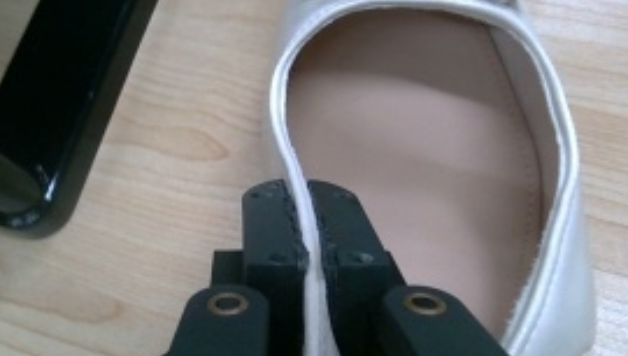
Depth reading at the white satin shoe at 431,140, in cm?
15.1 cm.
Would you say the spot at pixel 277,133 or the spot at pixel 319,122 is farther from the camera?
The spot at pixel 319,122.
Of the spot at pixel 91,124 and the spot at pixel 277,278, which sits deeper in the scene?
The spot at pixel 91,124.
How far away does the spot at pixel 36,245 sit from the point where this was shot, in cm?
15.6 cm.
How much distance separates the camera from the spot at pixel 359,119, in cm?
15.8 cm.
